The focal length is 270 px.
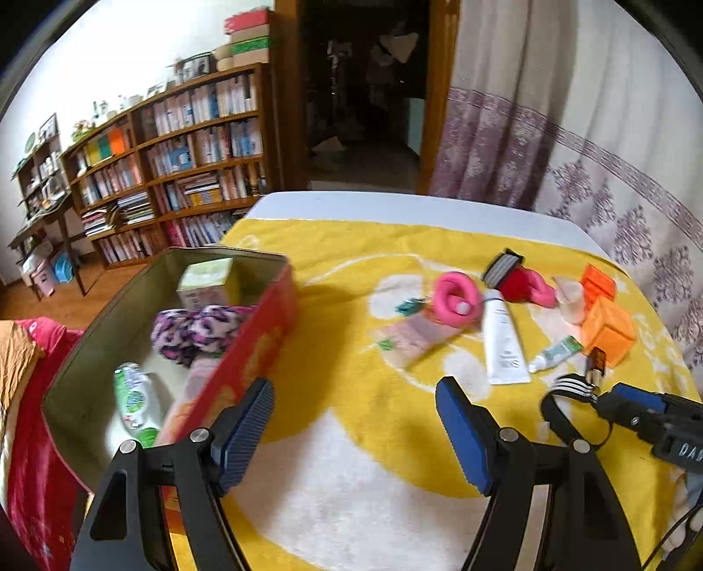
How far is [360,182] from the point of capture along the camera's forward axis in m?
2.427

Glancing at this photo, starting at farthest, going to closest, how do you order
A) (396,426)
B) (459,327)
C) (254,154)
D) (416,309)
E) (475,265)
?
(254,154)
(475,265)
(416,309)
(459,327)
(396,426)

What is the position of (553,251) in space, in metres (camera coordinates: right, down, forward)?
(0.349, -0.103, 0.376)

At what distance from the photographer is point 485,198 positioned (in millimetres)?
676

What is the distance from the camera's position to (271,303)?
7.84 inches

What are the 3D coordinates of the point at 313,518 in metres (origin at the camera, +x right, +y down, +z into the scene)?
(-0.026, 0.131, 0.130)

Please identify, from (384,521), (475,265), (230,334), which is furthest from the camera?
(475,265)

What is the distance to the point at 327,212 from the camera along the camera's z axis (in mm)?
447

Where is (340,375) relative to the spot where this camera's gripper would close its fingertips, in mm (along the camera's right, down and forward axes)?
(-12, 19, 83)

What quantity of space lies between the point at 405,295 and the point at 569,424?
0.209 meters

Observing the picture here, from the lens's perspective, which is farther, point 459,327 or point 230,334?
point 459,327

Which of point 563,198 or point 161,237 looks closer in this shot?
point 563,198

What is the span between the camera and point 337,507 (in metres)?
0.136

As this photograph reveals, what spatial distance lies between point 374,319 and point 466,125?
2.207 ft

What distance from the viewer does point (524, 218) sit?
479 millimetres

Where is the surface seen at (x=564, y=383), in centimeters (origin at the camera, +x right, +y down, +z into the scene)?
(16.8, 6.0, 16.4)

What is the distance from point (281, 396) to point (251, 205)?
1.437 metres

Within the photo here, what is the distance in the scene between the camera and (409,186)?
2.408 meters

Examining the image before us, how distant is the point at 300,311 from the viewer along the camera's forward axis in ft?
0.869

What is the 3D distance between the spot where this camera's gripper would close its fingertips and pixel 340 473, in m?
0.078

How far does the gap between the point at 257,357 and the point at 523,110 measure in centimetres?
80.1

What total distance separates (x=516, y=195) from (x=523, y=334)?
0.588m

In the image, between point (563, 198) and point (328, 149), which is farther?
point (328, 149)

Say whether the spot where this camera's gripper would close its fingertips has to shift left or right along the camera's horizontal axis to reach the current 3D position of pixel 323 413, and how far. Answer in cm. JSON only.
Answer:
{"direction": "left", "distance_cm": 2.4}

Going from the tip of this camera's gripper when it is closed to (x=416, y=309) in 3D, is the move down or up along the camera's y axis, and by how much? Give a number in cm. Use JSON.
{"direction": "up", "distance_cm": 3.4}

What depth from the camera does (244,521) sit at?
12.2 cm

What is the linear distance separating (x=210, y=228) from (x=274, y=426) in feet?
5.416
